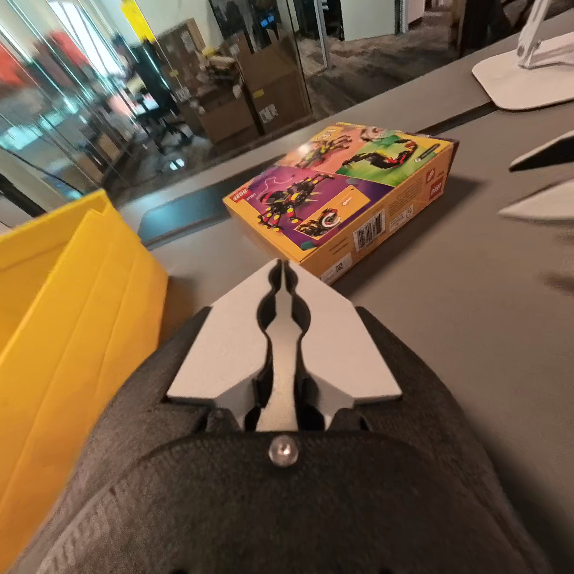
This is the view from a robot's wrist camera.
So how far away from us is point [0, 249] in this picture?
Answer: approximately 227 millimeters
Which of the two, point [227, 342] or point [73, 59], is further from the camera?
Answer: point [73, 59]
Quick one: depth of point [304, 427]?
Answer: approximately 147 millimeters
